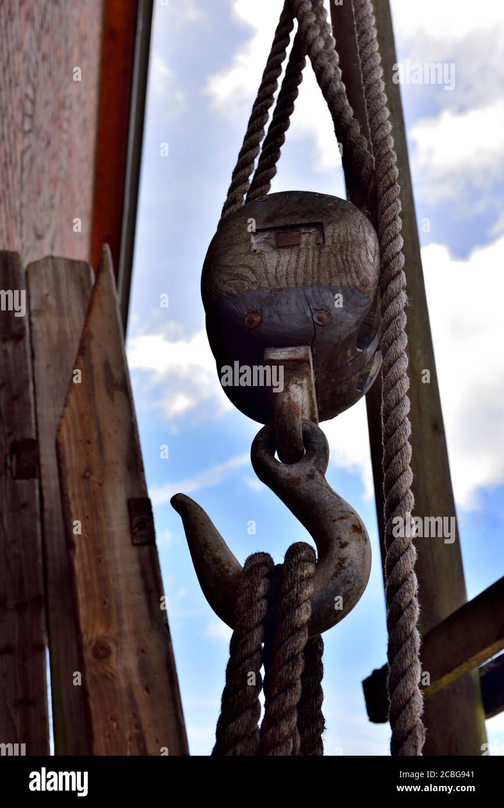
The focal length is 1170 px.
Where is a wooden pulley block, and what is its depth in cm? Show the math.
Pixel: (295, 297)
Opposite edges: (290, 190), (321, 420)
Span in the image = sqrt((321 - 290)^2 + (420 - 190)^2) = 232 px
True span ≈ 24.7 cm
Distance from the camera = focal length * true span / span in the image = 1170 * 24.7 / 232 = 124.6 cm
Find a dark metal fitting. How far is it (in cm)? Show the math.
Pixel: (310, 511)
Opposite edges: (184, 524), (368, 539)
Span in the image = sqrt((368 - 184)^2 + (539 - 524)^2) = 185 px
True span ≈ 17.1 cm
Distance from the camera = focal length * true span / span in the image = 1170 * 17.1 / 185 = 108.1 cm
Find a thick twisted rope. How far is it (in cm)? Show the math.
Pixel: (288, 654)
Opposite edges: (277, 754), (301, 541)
Span in the image = sqrt((301 - 277)^2 + (754 - 541)^2) = 214 px
True span ≈ 18.6 cm
Distance from the camera = focal length * true span / span in the image = 1170 * 18.6 / 214 = 101.7 cm
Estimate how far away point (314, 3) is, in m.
1.403
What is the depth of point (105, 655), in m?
1.594
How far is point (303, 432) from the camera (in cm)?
113.6
